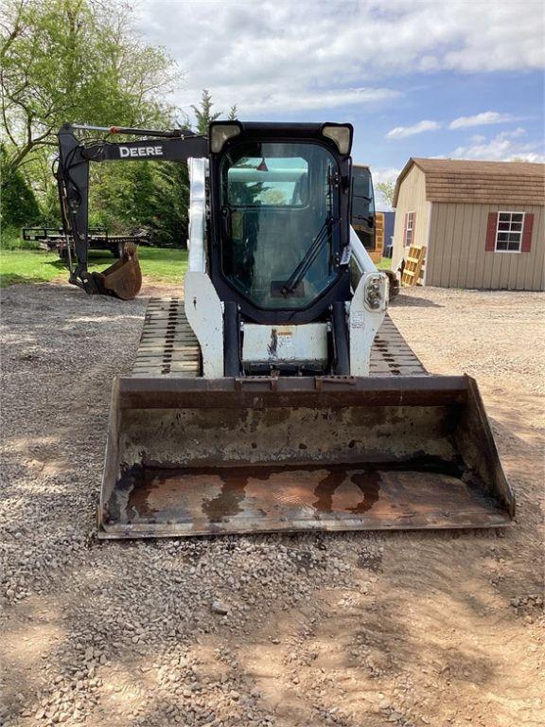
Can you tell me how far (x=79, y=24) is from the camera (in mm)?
18516

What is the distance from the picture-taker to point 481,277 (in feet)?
59.8

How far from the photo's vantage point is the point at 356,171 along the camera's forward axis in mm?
13391

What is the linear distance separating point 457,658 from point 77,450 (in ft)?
10.5

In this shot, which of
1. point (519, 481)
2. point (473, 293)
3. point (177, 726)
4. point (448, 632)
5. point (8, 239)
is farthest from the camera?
point (8, 239)

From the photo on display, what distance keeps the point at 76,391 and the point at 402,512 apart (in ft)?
12.8

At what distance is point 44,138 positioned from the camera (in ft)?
57.1

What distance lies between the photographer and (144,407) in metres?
4.13

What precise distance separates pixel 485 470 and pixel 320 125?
278 centimetres

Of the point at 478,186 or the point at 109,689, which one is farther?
the point at 478,186

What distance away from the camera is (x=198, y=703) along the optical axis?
8.00ft

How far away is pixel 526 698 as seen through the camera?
254 centimetres

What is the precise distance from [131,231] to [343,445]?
69.4ft

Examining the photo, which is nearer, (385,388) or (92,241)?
(385,388)

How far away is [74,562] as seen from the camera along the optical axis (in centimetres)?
334

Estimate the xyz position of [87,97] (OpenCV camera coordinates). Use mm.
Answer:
(-5054, -7251, 17000)

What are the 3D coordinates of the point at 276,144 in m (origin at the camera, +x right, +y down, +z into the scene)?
(0.03, -1.70, 4.83)

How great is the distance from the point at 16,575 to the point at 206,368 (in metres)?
1.94

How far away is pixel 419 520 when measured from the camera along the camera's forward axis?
3709 millimetres

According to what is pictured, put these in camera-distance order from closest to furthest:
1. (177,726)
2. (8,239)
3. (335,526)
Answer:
(177,726), (335,526), (8,239)

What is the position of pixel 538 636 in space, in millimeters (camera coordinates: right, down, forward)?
(1253, 1284, 2928)

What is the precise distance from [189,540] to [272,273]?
7.60 feet

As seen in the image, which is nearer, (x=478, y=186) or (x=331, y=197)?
(x=331, y=197)
